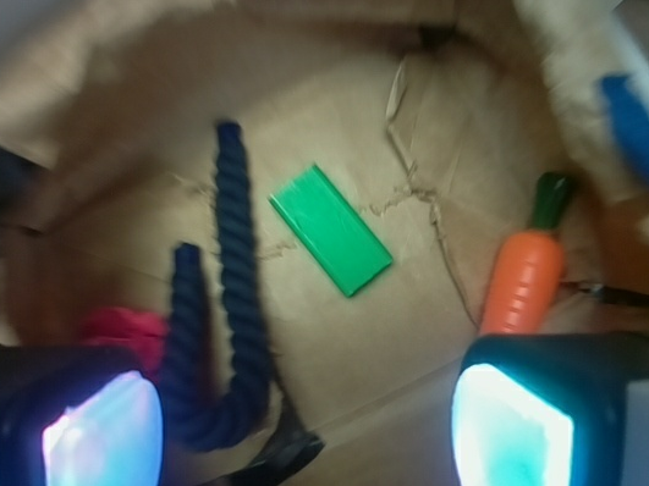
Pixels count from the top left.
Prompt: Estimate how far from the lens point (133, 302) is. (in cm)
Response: 20.3 cm

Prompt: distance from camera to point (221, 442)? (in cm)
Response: 15.9 cm

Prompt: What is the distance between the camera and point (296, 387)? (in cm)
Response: 20.3 cm

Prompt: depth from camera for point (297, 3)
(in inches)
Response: 6.3 in

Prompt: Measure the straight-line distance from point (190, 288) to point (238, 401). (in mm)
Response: 55 mm

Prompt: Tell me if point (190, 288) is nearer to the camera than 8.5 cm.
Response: No

